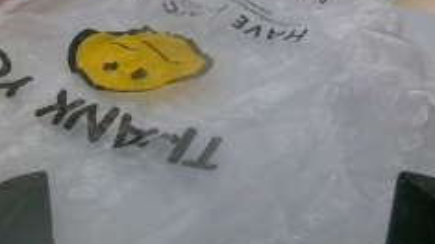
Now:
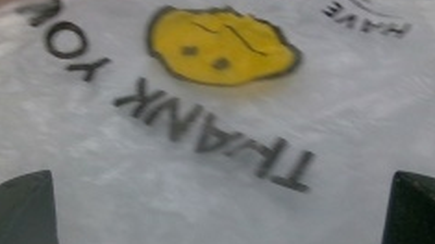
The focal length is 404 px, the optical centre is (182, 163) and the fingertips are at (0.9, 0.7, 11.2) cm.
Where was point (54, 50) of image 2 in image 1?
out of view
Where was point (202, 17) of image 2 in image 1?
[122, 37]
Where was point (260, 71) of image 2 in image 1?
[173, 76]
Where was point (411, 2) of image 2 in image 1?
[307, 12]
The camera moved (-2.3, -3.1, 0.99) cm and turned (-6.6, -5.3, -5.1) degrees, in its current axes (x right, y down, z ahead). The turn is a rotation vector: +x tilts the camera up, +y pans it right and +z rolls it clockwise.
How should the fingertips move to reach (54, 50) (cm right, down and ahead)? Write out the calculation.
Same point in image 1: out of view, so can't triangulate
Depth ≈ 27.7 cm
Right of the camera = (x - centre x) × depth / focal length = (54 - 182) × 27.7 / 404 = -8.8 cm
Down from the camera = (y - centre y) × depth / focal length = (50 - 163) × 27.7 / 404 = -7.7 cm
Offset = (right, down, depth) - fingertips = (-8.8, -7.7, 27.7) - (0.9, 0.7, 11.2) = (-9.7, -8.4, 16.5) cm
Would the fingertips close on that exact spot? no
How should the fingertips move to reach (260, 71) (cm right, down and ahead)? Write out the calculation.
Same point in image 1: (173, 76)
Lens distortion: small
With the camera's turn undone = (173, 76) rotated by (6.6, 5.3, 5.1) degrees = (221, 27)
Parallax in y = 27 - 71 = -44 px
Pixels from centre = 27 - 163 = -136 px
Depth = (focal length × move down - pixels from centre × move ahead) / parallax = (404 × (-3.1) - (-136) × 0.99) / (-44) = (-1252.4 - (-134.64)) / (-44) = -1117.76 / (-44) = 25.4 cm
Right of the camera = (x - centre x) × depth / focal length = (260 - 182) × 25.4 / 404 = 4.9 cm
Down from the camera = (y - centre y) × depth / focal length = (71 - 163) × 25.4 / 404 = -5.8 cm
Offset = (right, down, depth) - fingertips = (4.9, -5.8, 25.4) - (0.9, 0.7, 11.2) = (4.0, -6.5, 14.2) cm
Would the fingertips close on that exact spot? no
